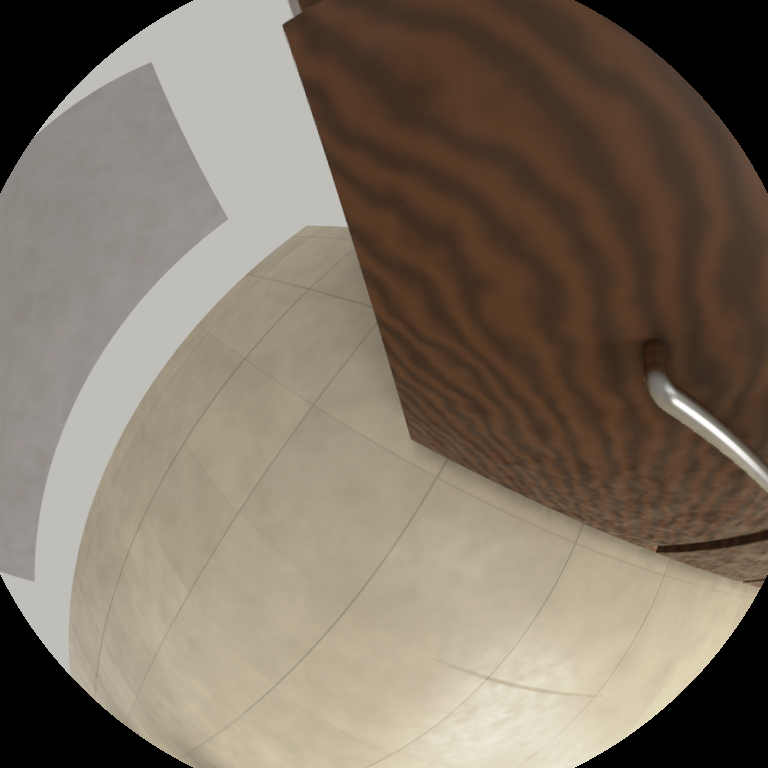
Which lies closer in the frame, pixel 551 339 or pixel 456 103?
pixel 456 103

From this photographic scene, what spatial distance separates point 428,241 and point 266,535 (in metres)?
0.821

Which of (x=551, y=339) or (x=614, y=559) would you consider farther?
(x=614, y=559)

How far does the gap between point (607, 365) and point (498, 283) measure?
0.305 feet

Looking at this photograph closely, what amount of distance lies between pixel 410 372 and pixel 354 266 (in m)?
1.057

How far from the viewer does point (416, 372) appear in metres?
0.298

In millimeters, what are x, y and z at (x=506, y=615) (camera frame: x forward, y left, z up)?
(412, -310, -585)

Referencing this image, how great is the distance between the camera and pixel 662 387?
0.246 ft

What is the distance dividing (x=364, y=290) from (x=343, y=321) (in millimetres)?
191

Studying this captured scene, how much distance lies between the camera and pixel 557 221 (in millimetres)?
84

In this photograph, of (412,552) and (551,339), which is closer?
(551,339)

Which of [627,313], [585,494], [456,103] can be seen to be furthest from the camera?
[585,494]

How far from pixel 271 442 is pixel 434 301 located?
0.767 meters

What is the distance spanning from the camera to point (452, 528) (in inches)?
22.36

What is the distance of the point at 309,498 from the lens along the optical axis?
671 mm

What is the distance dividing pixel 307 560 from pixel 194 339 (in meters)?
1.303

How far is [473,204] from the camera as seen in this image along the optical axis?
4.10 inches

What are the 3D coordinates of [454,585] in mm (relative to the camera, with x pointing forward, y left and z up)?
(489, -175, -501)

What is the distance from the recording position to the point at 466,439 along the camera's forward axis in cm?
38.3

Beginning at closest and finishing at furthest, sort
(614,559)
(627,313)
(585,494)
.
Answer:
(627,313) → (585,494) → (614,559)

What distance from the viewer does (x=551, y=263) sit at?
10.5cm

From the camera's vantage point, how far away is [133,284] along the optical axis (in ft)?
6.039

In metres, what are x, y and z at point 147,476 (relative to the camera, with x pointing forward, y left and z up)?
(0.798, 1.115, -0.436)
